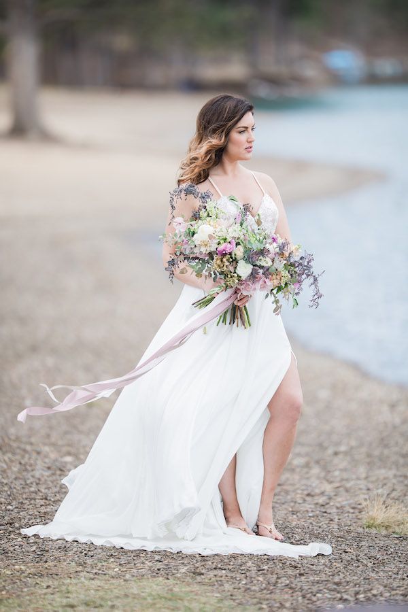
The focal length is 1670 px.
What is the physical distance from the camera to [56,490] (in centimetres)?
958

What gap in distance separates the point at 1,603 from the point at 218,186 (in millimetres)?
2499

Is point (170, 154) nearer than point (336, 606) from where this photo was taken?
No

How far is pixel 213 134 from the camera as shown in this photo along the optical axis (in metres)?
7.73

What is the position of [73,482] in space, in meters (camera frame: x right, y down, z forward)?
(-0.65, 0.88, 8.35)

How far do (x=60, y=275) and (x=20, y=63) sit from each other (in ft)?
106

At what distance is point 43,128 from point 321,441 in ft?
144

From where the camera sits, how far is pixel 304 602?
6304 mm

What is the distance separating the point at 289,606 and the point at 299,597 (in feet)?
0.66

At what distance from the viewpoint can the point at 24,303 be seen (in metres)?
20.5

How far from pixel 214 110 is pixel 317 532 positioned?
225 centimetres

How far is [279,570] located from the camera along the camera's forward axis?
22.9ft

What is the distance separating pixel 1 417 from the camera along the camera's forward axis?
12.7 m

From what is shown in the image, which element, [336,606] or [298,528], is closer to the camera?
[336,606]

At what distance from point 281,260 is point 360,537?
5.74 ft

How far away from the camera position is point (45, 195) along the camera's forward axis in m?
38.4

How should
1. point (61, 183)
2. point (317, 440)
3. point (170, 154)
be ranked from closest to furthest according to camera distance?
point (317, 440) < point (61, 183) < point (170, 154)

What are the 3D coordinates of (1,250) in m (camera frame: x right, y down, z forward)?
(-3.29, -0.90, 27.11)

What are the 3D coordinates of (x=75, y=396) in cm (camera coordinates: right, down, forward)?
(-62, 44, 810)

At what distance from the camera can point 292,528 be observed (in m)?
8.49

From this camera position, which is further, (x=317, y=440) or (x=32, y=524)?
(x=317, y=440)

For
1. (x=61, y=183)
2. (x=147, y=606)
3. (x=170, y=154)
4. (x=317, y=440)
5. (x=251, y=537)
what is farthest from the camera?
(x=170, y=154)

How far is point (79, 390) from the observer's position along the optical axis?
8082 millimetres
